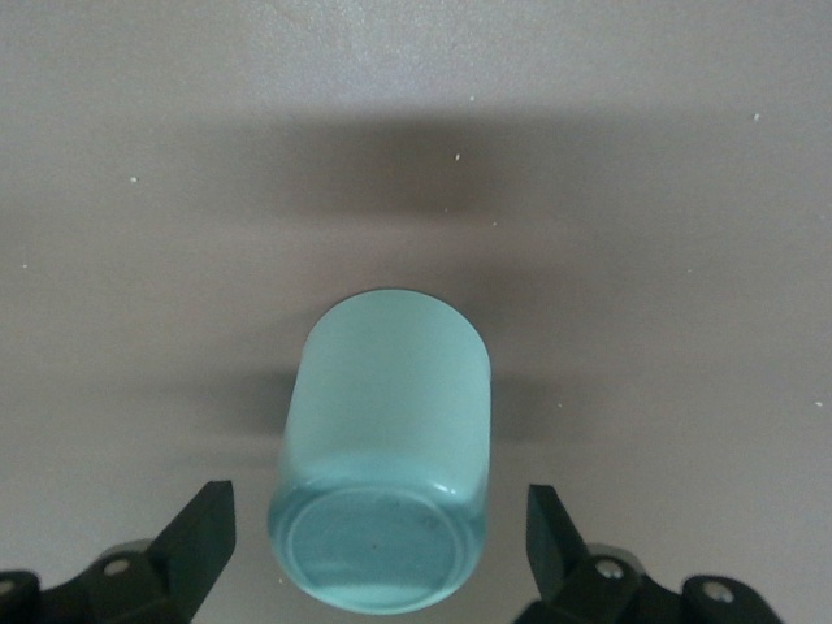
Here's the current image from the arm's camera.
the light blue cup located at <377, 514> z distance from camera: 0.120 m
